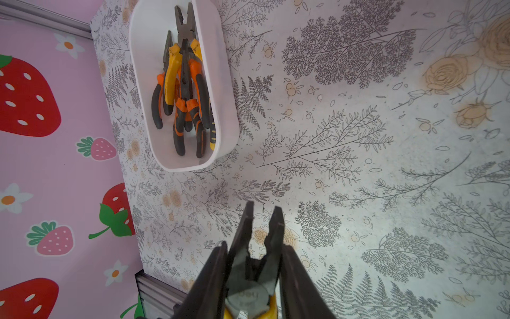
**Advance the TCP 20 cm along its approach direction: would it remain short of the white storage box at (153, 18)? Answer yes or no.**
yes

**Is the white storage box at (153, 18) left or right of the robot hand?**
left

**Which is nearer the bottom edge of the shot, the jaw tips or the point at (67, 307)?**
the point at (67, 307)

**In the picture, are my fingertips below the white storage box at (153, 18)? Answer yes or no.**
yes

